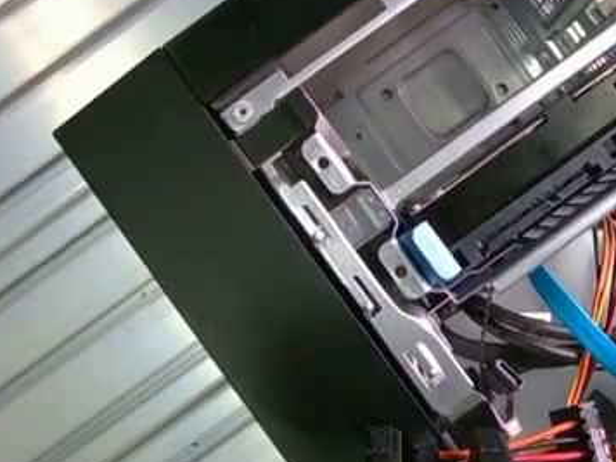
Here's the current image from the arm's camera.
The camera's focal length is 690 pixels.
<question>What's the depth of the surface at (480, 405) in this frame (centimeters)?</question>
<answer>17 centimeters.</answer>
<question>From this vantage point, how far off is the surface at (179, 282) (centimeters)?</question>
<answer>18 centimeters.</answer>
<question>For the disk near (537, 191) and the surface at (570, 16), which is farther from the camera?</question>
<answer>The surface at (570, 16).</answer>
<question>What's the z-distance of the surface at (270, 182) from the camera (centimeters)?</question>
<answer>18 centimeters.</answer>
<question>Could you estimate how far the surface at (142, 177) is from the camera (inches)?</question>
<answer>7 inches.</answer>
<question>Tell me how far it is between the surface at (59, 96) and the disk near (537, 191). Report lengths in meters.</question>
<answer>0.27 meters.</answer>
